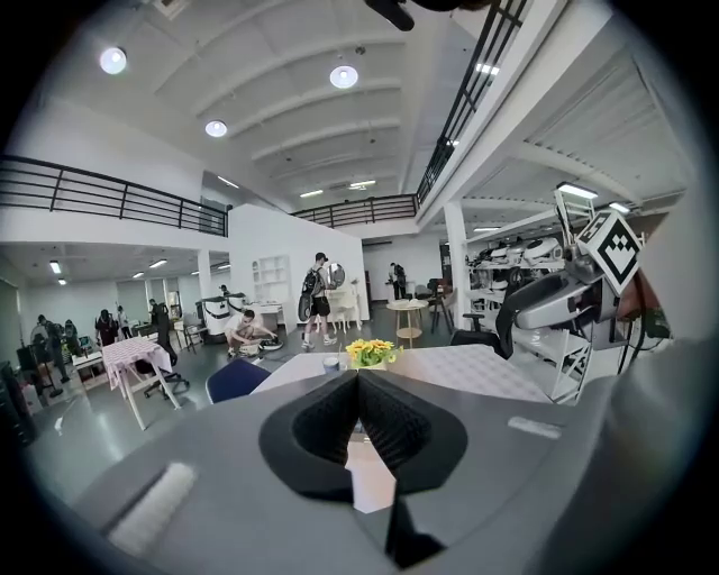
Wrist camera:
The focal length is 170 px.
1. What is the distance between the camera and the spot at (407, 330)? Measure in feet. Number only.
8
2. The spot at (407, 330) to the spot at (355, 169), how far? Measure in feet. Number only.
24
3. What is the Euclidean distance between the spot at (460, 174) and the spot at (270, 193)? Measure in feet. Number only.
24
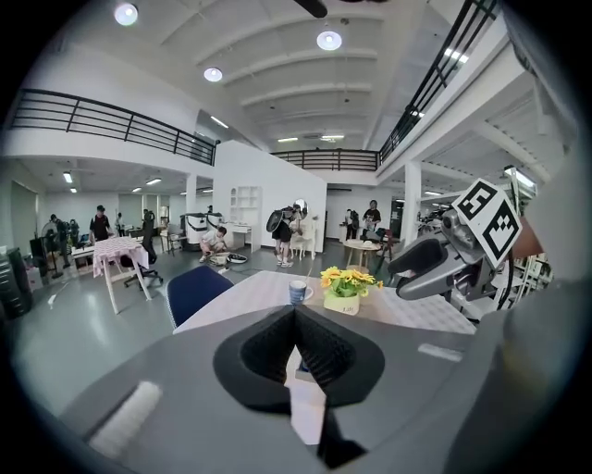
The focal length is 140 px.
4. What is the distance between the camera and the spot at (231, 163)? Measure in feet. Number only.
13
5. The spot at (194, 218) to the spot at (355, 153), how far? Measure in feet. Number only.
19
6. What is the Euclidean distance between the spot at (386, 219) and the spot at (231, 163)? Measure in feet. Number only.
20
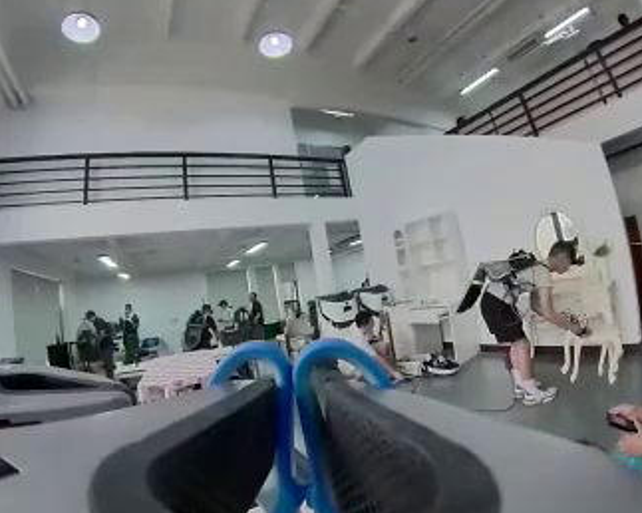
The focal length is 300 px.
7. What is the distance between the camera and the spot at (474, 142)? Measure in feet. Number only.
11
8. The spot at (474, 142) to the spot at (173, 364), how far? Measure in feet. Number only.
14
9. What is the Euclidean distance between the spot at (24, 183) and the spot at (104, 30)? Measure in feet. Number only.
10
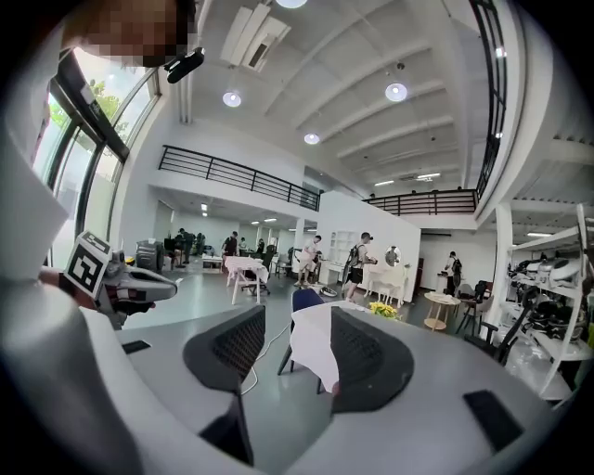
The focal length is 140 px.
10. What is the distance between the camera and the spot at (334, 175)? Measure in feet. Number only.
22
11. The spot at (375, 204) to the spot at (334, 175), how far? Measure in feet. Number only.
8
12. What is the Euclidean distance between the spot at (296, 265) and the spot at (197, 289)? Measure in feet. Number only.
10
